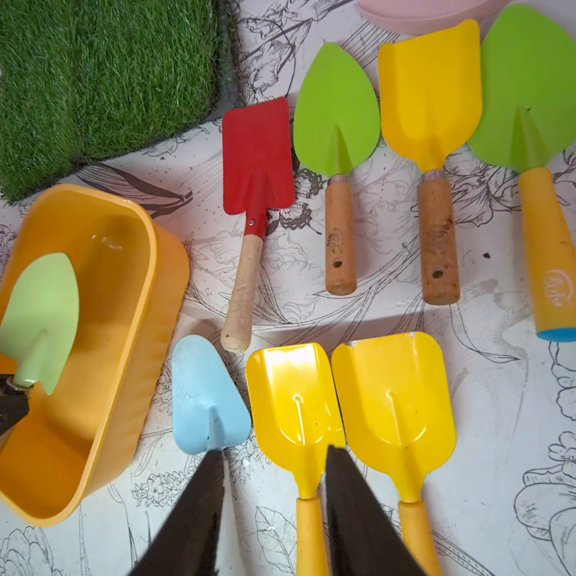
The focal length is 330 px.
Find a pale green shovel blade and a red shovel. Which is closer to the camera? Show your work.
Pale green shovel blade: pixel (37, 332), depth ≈ 22.5 cm
Red shovel: pixel (255, 127), depth ≈ 28.6 cm
Compare the depths: 22.5 < 28.6
Answer: pale green shovel blade
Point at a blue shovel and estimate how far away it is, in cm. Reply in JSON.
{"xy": [210, 412], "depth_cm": 27.6}
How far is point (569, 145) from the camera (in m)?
0.21
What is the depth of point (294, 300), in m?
0.27
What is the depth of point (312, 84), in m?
0.27
